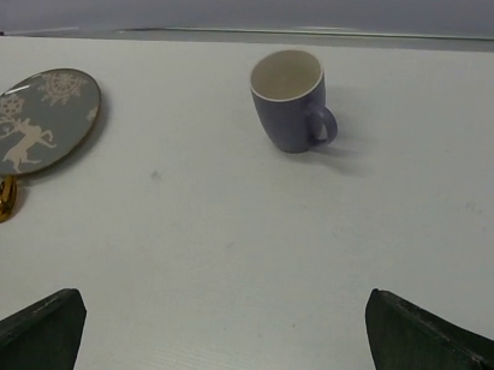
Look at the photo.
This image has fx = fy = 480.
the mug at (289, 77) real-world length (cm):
12
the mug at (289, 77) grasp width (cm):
7
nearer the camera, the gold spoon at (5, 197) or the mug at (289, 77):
mug
